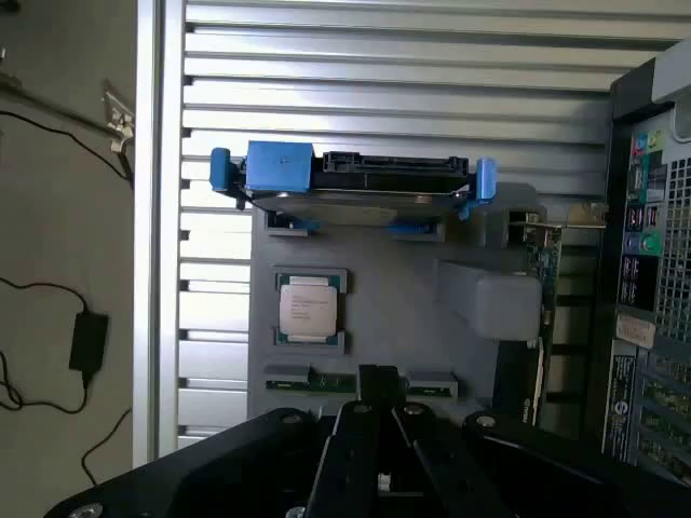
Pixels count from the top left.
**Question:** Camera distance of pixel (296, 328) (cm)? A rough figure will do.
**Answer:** 32 centimetres.

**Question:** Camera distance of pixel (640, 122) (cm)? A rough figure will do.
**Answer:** 30 centimetres.

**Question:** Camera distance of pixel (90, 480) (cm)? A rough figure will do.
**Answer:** 129 centimetres.

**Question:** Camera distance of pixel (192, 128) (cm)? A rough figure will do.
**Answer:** 34 centimetres.

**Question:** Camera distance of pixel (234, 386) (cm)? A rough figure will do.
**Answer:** 35 centimetres.

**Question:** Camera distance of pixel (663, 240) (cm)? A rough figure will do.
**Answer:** 27 centimetres.

